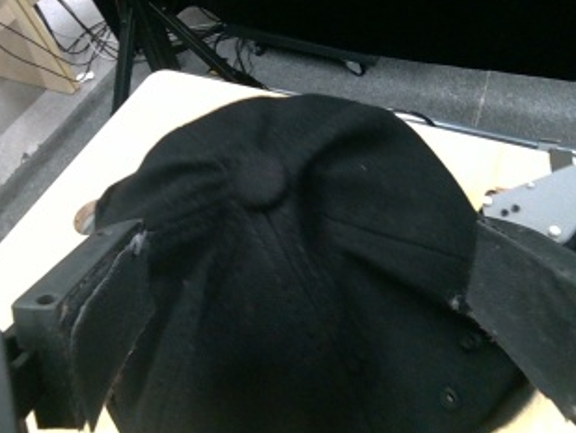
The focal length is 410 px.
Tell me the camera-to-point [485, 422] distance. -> It's about 143 mm away.
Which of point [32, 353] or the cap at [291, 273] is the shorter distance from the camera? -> Point [32, 353] is nearer the lens.
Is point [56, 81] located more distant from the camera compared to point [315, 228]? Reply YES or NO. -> YES
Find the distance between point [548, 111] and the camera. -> I'd say 1284 mm.
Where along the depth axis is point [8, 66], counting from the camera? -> 1530 mm or so.
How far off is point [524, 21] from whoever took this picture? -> About 1085 mm.
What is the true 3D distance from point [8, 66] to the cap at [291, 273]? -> They're about 1895 mm apart.
